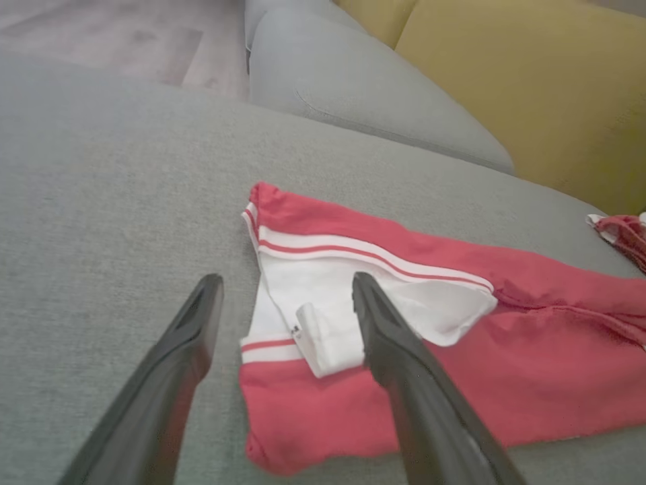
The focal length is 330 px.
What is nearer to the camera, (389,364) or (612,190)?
(389,364)

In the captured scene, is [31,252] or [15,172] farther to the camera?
[15,172]

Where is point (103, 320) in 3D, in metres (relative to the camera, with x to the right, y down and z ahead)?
(-0.106, 0.038, 0.145)

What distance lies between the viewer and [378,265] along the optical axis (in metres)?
0.22

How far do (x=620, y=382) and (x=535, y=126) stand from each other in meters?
0.75

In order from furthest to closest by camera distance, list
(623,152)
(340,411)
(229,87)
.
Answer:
(229,87)
(623,152)
(340,411)

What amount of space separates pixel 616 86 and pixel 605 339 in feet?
2.18

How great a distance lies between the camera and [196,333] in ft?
0.25

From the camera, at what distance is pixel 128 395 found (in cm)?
5.8

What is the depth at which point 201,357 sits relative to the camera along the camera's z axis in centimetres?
7.6

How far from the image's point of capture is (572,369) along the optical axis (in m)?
0.23

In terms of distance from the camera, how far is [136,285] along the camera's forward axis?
16.3 centimetres

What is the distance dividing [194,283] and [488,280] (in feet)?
0.62

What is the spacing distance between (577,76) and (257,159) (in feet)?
2.67

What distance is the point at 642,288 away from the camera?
11.59 inches

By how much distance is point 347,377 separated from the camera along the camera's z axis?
15.4 cm

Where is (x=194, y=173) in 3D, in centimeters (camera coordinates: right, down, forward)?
(-9.8, -5.3, 24.4)

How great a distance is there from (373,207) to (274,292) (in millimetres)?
145

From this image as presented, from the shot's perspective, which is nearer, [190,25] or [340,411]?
[340,411]

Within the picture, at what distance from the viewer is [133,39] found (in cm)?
150.8

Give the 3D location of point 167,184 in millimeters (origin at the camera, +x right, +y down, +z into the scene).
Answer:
(-110, -42, 225)

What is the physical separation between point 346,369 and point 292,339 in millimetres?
30

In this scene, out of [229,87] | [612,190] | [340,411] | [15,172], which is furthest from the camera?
[229,87]
